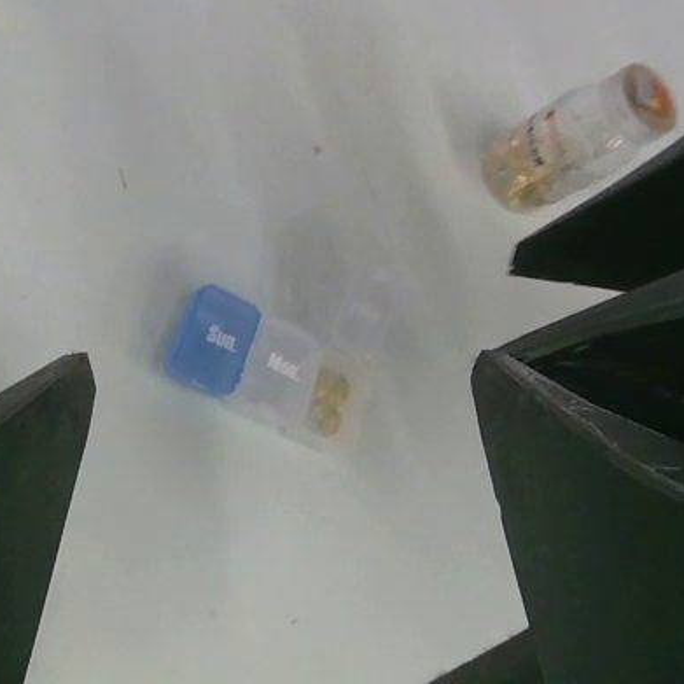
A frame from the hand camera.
**What's the depth of the blue end lid at (210,343) in this frame, in centimetres? Answer in a sentence.**
Judging by eye, the blue end lid at (210,343) is 26.0 centimeters from the camera.

**Does the blue end lid at (210,343) appear on the left or right relative to the tool tip? Answer in a sentence.**
To grasp the blue end lid at (210,343), the jaws have to slide left.

